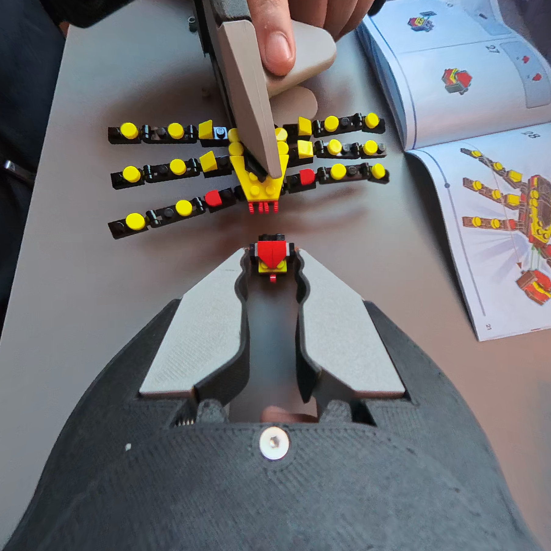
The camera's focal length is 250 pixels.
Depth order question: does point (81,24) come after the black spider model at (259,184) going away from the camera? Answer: yes
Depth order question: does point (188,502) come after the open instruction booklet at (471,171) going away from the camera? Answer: no
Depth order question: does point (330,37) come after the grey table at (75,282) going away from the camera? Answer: no
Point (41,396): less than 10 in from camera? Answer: yes
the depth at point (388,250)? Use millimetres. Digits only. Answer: 155
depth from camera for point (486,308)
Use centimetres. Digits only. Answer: 14.2
